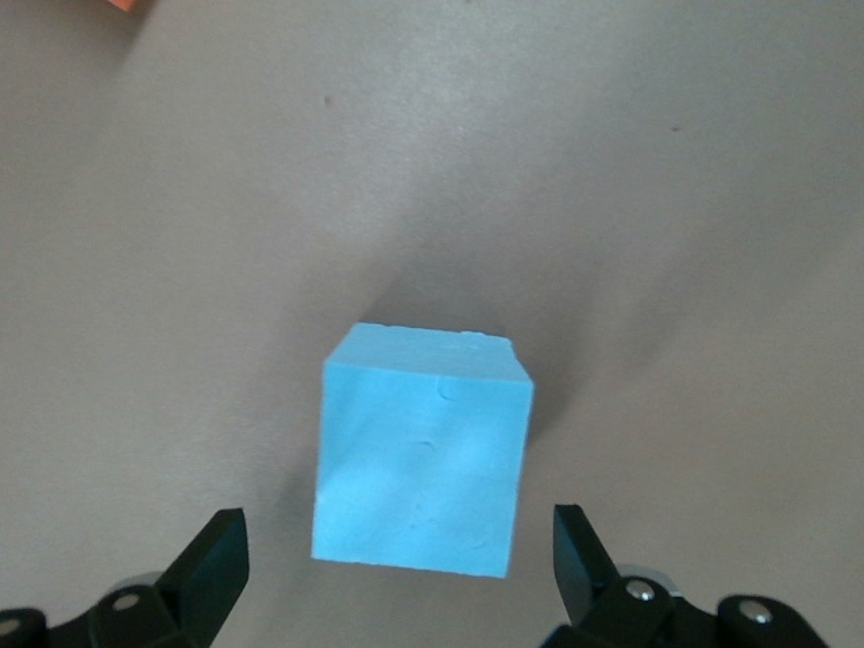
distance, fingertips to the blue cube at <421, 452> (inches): 1.0
